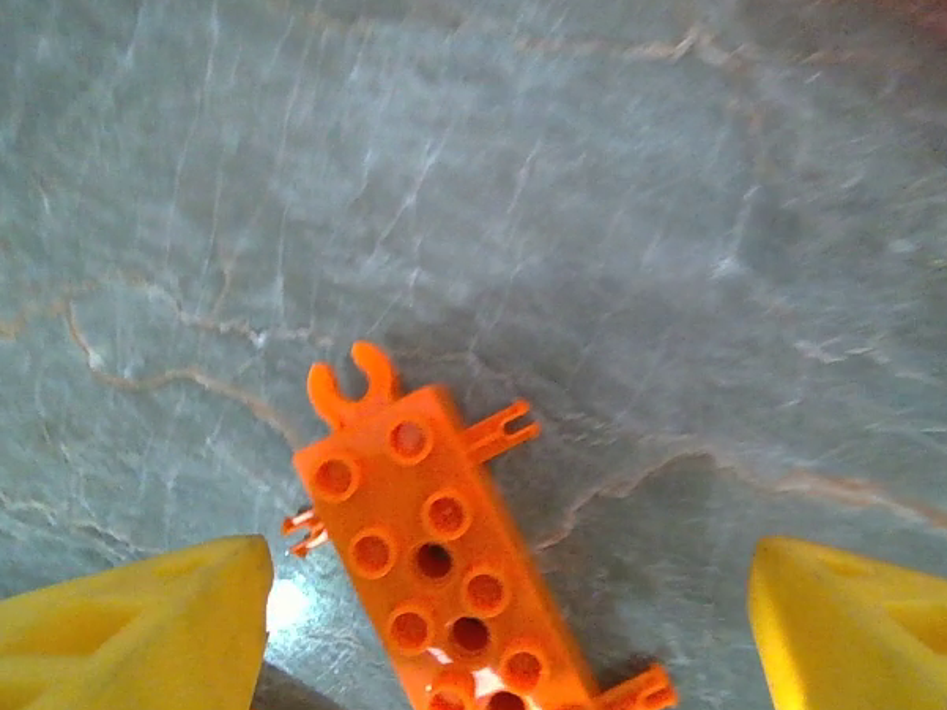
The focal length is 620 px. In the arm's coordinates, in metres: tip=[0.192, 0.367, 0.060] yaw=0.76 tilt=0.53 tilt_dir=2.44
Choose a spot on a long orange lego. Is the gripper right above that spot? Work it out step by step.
Long orange lego: pixel (434, 561)
Going straight down, the gripper lands at: (524, 511)
Gap right in the picture ~ -0.018 m
Gap up in the picture ~ -0.008 m
Picture right, in the arm's axes = (cos(yaw), sin(yaw)) = (cos(0.76), sin(0.76)) = (0.725, 0.689)
Picture up, in the arm's axes = (-sin(yaw), cos(yaw)) = (-0.689, 0.725)
Move = gap right * picture right + gap up * picture up = -0.018 * (0.725, 0.689) + (-0.008) * (-0.689, 0.725) = (-0.008, -0.018) m
New position = tip + move = (0.192, 0.367) + (-0.008, -0.018) = (0.184, 0.349) m
Length of the move = sqrt((-0.008)**2 + (-0.018)**2) = 0.01970 m
Lined up (within 0.02 m)? 0.01970 < 0.02, so yes
